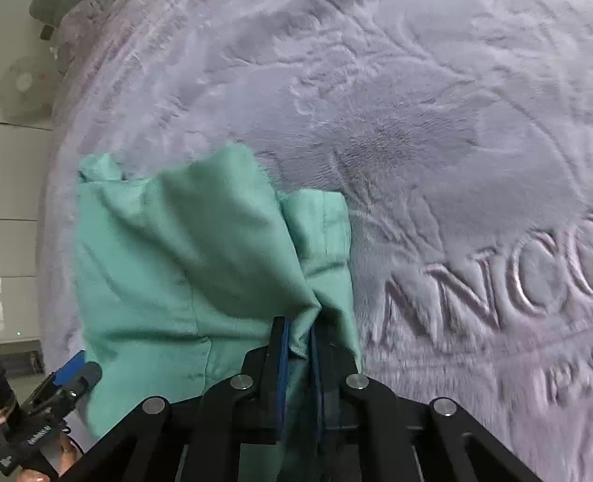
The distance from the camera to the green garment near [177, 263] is 13.0 cm.
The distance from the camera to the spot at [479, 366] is 8.3 cm.
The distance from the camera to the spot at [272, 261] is 10.7 cm.
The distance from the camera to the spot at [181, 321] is 12.3 cm.
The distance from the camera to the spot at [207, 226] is 12.4 cm.
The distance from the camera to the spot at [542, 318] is 7.3 cm.
